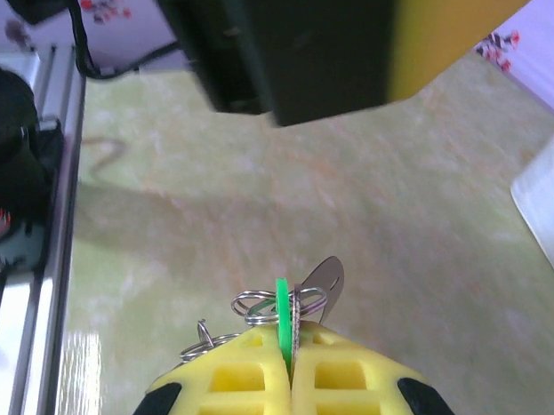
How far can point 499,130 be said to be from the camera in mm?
514

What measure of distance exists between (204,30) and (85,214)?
335 mm

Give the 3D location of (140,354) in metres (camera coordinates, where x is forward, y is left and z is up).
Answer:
(0.282, 0.111, -0.119)

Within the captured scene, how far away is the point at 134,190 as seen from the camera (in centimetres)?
38.7

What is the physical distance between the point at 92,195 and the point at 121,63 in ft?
1.091

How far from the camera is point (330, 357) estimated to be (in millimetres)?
72

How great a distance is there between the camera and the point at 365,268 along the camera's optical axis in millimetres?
348

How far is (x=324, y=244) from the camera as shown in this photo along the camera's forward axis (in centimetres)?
36.2

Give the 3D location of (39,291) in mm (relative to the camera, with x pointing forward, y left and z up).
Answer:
(310, 212, -75)

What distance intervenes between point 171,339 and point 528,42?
0.743 metres

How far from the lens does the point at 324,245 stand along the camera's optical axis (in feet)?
1.184

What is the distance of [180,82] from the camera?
52.3 cm

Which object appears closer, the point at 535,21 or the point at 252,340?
the point at 252,340

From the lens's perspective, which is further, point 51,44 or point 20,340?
point 51,44

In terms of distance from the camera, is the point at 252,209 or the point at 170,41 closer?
the point at 252,209

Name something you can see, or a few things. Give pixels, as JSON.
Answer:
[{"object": "green key", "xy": [282, 304]}]

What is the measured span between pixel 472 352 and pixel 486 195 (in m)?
0.208

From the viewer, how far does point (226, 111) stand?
0.107 m
